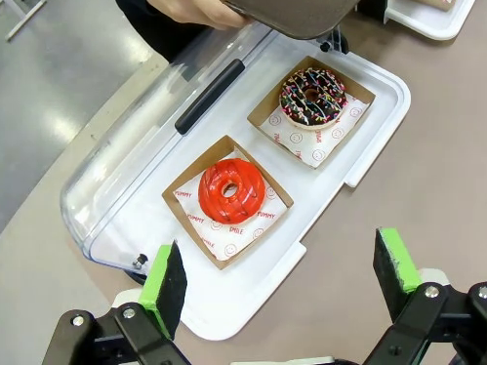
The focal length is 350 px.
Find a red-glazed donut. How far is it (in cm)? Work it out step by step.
Position in the image: (232, 209)
Edges: (198, 191), (264, 191)
Size in the image = 264 - 198 = 66 px
Physical size ≈ 9.1 cm
Distance = focal length · physical size / size in the image = 350 · 9.1 / 66 = 48.3 cm
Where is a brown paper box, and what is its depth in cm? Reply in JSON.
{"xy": [225, 144], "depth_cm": 49.8}
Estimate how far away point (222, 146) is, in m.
0.50
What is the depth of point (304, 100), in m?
0.50
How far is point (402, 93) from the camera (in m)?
0.49
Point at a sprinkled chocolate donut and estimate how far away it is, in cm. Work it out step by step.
Position in the image: (312, 99)
Edges: (290, 76), (334, 119)
Size in the image = √((334 - 290)² + (119 - 76)²) = 62 px
Physical size ≈ 9.2 cm
Distance = focal length · physical size / size in the image = 350 · 9.2 / 62 = 51.9 cm
